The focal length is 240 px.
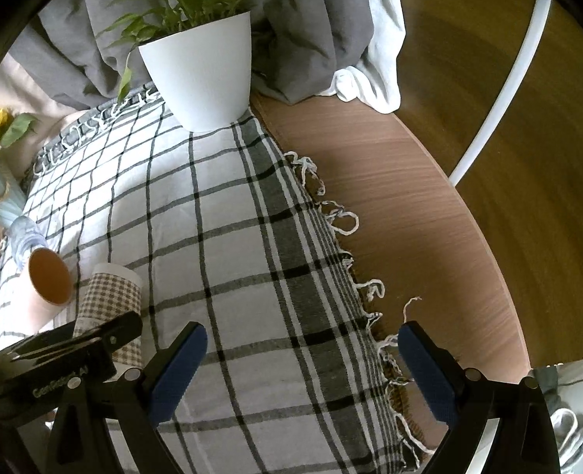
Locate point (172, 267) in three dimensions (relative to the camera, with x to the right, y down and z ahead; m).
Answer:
(-0.110, 0.026, 0.202)

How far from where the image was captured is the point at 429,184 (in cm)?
24.8

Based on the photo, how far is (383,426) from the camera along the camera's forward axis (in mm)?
131

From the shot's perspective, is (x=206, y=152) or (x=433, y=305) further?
(x=206, y=152)

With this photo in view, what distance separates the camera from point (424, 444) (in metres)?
0.120

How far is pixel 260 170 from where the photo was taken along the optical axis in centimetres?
24.8

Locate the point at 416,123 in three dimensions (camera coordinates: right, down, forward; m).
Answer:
(0.173, -0.165, 0.279)

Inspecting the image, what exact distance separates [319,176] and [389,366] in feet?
0.640

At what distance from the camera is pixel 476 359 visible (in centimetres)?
15.2

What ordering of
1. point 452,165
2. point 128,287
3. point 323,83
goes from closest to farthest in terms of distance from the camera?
point 128,287 < point 452,165 < point 323,83

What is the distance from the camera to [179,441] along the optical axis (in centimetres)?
12.7

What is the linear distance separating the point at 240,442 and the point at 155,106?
1.667 ft

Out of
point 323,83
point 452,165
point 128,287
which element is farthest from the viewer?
point 323,83

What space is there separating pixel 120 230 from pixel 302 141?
9.53 inches

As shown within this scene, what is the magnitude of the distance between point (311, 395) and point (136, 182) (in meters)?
0.308

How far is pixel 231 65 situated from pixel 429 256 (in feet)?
0.992

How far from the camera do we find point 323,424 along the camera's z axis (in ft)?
0.449

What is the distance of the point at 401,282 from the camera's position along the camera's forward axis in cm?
19.2

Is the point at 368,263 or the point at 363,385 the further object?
the point at 368,263

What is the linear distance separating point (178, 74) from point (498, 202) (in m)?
0.375

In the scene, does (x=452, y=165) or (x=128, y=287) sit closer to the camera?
(x=128, y=287)

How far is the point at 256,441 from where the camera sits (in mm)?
131

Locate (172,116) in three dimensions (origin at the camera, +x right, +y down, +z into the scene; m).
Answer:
(-0.197, -0.202, 0.328)
